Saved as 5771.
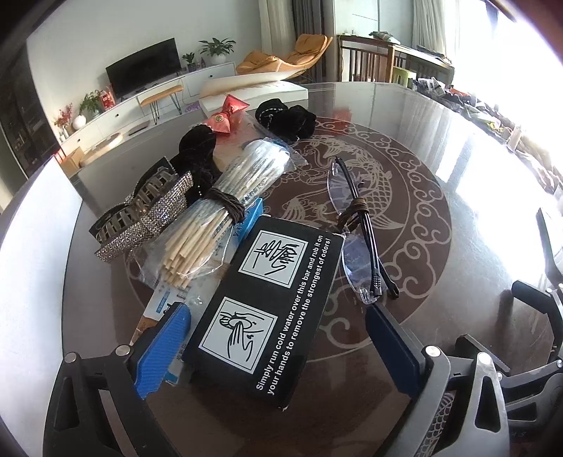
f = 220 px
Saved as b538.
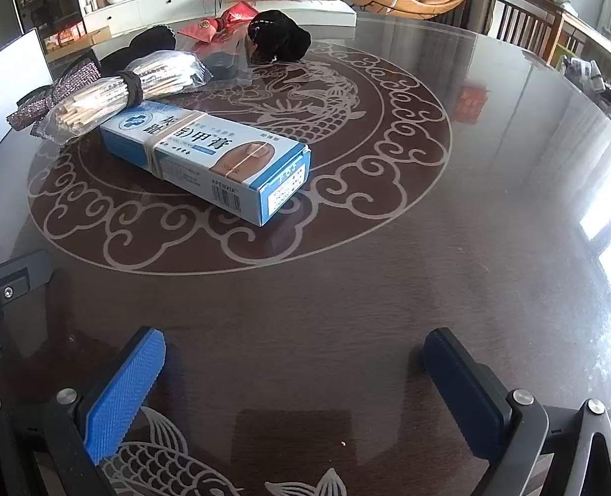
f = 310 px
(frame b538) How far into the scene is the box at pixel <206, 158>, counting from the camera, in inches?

The box at pixel <206, 158> sits about 5.2 in away.

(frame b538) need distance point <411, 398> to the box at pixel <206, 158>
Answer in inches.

About 5.2 in.

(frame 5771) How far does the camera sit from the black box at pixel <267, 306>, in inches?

Maybe 3.9 in.

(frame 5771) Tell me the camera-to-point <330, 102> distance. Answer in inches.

The depth is 13.6 in.

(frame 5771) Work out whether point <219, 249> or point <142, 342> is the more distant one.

Point <219, 249> is further.

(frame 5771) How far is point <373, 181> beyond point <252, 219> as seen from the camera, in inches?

Point <373, 181> is farther by 2.1 in.

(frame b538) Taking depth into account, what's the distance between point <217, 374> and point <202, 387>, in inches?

I get 0.3 in.

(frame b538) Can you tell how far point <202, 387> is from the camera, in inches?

About 3.9 in from the camera.

